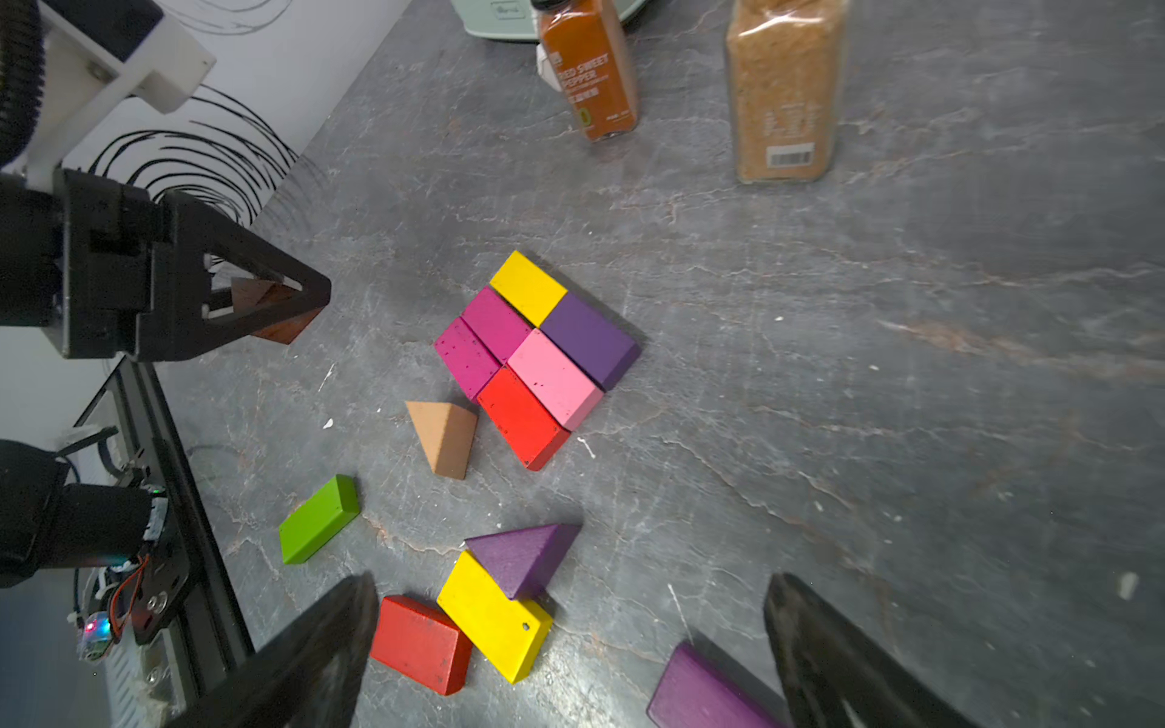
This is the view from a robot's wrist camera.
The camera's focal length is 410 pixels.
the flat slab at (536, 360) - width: 3 cm
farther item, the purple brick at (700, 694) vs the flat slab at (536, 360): The flat slab
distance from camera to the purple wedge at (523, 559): 20 cm
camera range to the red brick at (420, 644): 22 cm
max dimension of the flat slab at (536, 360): 6 cm
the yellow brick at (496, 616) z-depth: 21 cm
